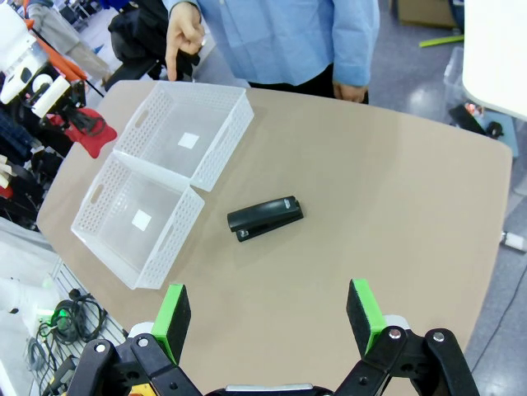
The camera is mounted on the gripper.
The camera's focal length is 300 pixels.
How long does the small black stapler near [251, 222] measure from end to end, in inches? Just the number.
4.4
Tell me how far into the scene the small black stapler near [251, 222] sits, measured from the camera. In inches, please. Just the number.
18.3
